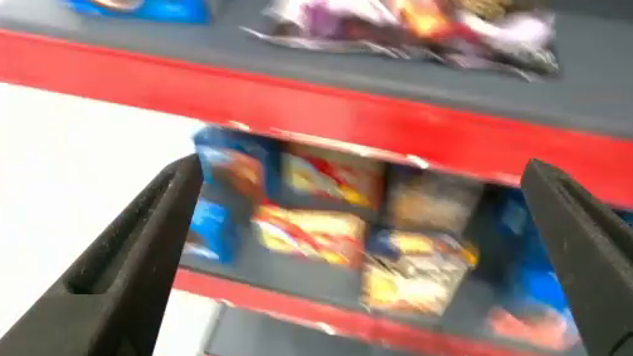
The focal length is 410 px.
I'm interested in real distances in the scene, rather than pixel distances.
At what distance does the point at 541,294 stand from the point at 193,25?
0.449 metres

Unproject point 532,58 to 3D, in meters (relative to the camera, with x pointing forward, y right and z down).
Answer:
(0.251, 0.134, -0.074)

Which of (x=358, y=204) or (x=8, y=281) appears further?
(x=8, y=281)

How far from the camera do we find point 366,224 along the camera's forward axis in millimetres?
554

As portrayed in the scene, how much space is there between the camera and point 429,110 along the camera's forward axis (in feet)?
0.821

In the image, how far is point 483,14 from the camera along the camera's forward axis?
0.235 meters

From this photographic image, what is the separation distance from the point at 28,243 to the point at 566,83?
1.343 m

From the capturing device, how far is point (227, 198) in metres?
0.664

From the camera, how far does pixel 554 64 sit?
255 mm

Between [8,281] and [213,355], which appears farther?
[8,281]

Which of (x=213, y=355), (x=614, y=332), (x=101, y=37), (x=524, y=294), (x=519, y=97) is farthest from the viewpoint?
(x=213, y=355)

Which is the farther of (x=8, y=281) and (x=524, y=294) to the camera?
(x=8, y=281)

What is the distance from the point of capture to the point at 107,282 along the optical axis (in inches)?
3.23

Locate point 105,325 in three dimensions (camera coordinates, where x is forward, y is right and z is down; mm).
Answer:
(71, -36, 25)

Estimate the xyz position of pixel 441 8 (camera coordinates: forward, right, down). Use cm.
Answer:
(23.7, 7.2, -9.7)

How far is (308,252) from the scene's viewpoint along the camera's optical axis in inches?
22.94

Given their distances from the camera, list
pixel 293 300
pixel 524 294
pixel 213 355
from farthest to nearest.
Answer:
pixel 213 355 → pixel 293 300 → pixel 524 294

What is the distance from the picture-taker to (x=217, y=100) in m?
0.286

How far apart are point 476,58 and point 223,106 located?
0.555ft

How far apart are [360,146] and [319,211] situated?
376mm

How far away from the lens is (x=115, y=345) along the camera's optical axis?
0.073 m

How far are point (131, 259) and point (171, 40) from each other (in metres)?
0.246

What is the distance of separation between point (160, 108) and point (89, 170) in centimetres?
116.7
